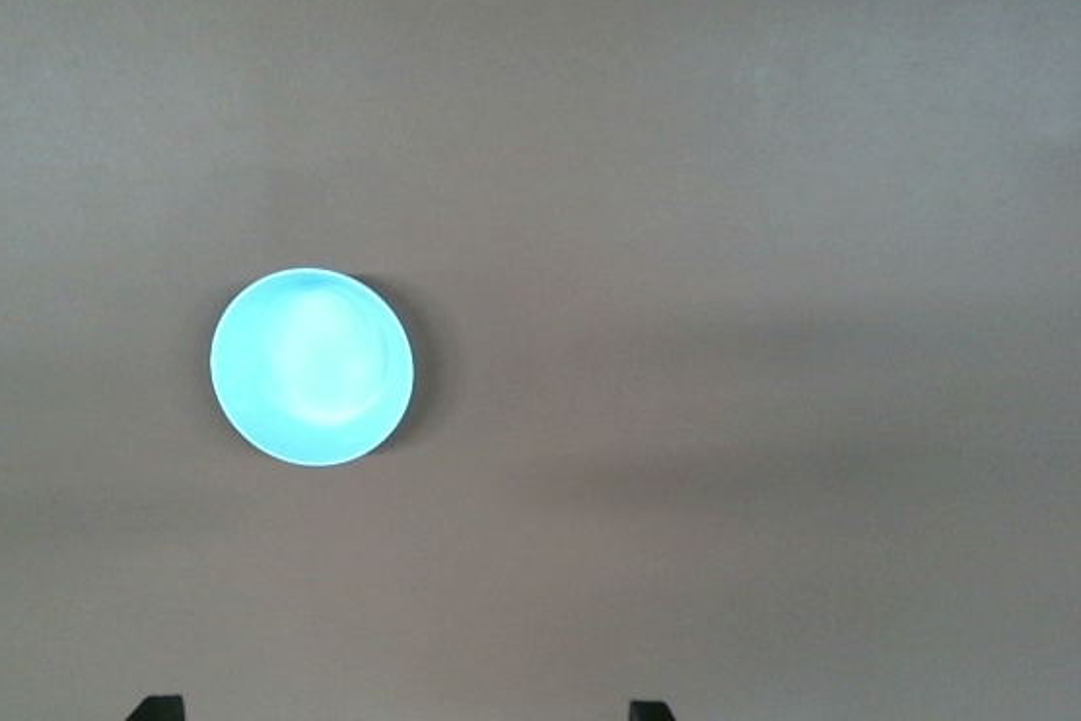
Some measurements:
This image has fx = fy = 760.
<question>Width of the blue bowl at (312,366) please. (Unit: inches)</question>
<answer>5 inches.</answer>
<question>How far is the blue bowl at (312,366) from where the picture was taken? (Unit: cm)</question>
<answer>49 centimeters.</answer>
